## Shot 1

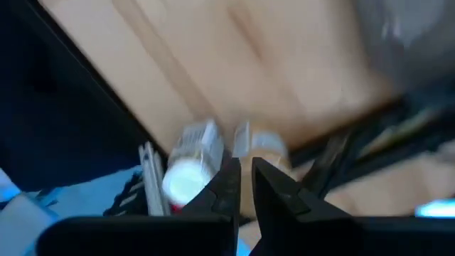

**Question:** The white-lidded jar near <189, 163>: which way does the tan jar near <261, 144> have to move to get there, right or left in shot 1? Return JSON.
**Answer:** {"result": "left"}

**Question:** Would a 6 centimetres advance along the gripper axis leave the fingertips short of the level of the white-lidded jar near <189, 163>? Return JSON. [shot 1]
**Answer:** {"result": true}

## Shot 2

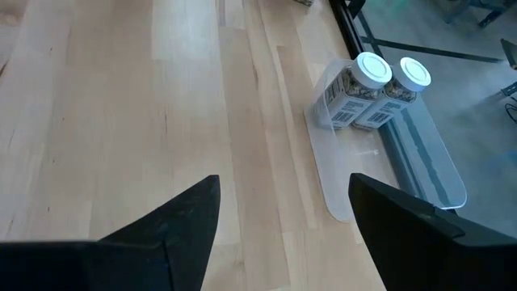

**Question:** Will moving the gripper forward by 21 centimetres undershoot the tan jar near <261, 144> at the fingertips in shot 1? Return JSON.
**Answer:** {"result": false}

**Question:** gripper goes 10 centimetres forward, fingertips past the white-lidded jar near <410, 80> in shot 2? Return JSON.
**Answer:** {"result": false}

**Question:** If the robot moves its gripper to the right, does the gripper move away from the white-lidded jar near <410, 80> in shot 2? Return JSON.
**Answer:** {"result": false}

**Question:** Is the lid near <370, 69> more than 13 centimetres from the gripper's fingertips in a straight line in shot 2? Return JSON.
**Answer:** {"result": true}

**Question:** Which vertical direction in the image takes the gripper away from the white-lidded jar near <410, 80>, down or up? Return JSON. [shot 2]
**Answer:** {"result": "down"}

